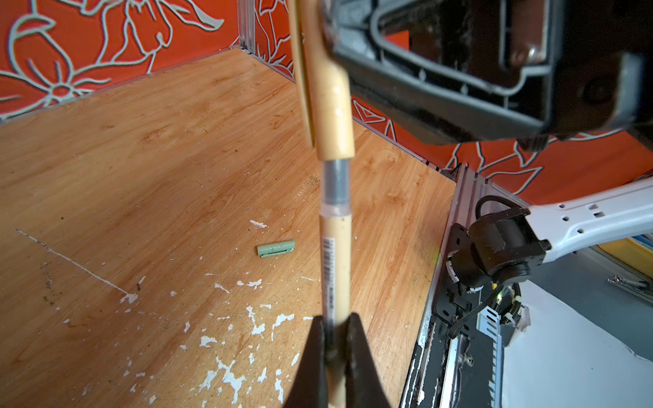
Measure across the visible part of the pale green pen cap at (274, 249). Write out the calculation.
Real size ≈ 5.6 cm
Endpoints: (257, 252), (294, 246)
Size in the image = √((294 − 257)² + (252 − 246)²) = 37 px
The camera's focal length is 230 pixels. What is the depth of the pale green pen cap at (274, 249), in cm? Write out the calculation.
Depth = focal length × real size ÷ size in the image = 230 × 5.6 ÷ 37 = 34.8 cm
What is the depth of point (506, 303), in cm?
41.2
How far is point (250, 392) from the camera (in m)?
0.261
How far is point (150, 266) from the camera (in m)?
0.305
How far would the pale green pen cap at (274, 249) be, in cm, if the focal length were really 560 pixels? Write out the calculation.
Depth = focal length × real size ÷ size in the image = 560 × 5.6 ÷ 37 = 84.8 cm
